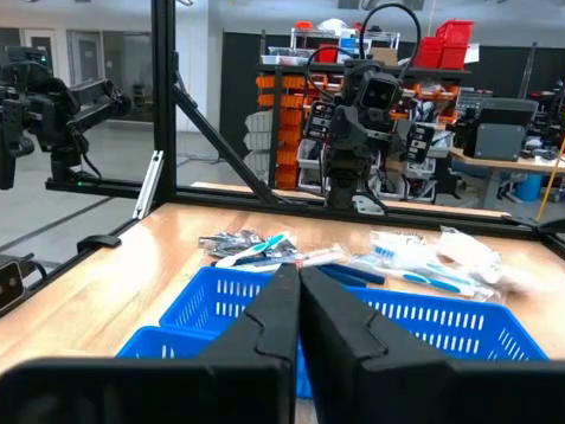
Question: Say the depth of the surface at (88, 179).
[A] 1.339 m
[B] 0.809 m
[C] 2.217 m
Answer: [B] 0.809 m

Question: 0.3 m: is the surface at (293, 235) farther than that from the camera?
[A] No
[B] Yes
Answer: [B] Yes

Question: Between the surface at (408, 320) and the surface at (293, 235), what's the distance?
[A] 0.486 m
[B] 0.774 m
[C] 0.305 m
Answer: [C] 0.305 m

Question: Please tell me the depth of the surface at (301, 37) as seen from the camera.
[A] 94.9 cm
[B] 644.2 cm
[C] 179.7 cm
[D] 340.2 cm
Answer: [D] 340.2 cm

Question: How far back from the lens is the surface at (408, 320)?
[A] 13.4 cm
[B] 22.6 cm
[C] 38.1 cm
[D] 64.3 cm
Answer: [C] 38.1 cm

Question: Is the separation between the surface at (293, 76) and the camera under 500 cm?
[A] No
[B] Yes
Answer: [B] Yes

